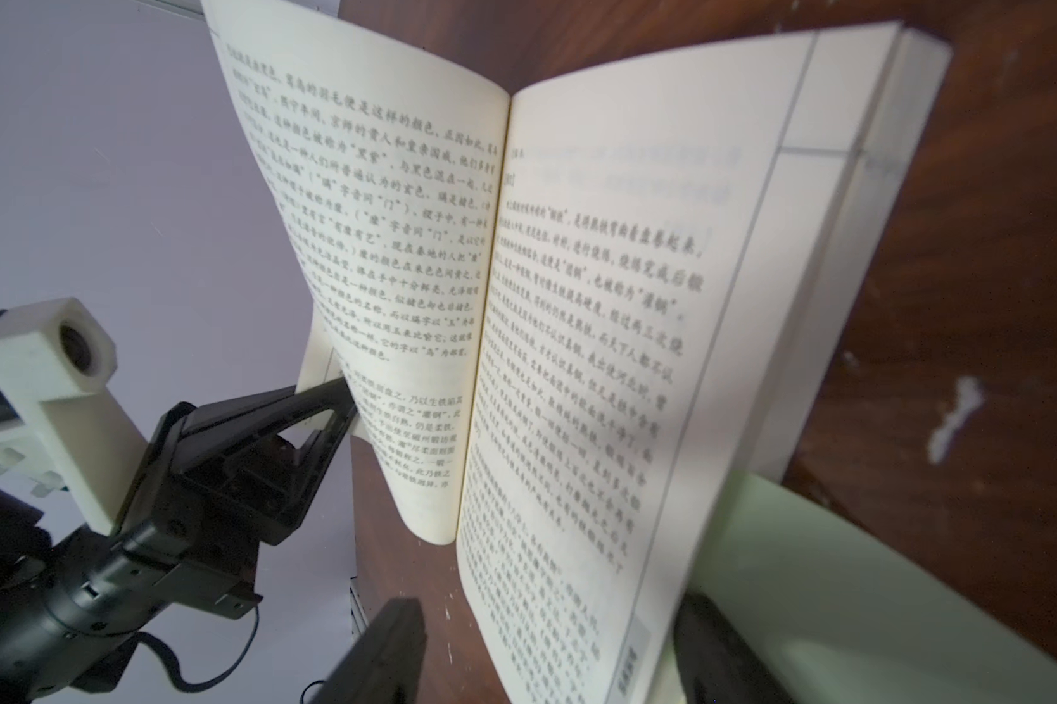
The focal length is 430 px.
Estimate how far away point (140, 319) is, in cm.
50.9
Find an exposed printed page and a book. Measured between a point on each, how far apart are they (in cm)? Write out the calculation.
Exposed printed page: pixel (665, 209), depth ≈ 9.6 cm
Book: pixel (585, 256), depth ≈ 12.0 cm
Offset in the image plane ≈ 1.5 cm
Depth offset = 12.0 − 9.6 = 2.4 cm
Distance = √(offset in the image plane² + depth offset²) = √(1.5² + 2.4²) = 2.8 cm
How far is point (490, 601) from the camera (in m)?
0.189
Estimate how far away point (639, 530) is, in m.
0.108
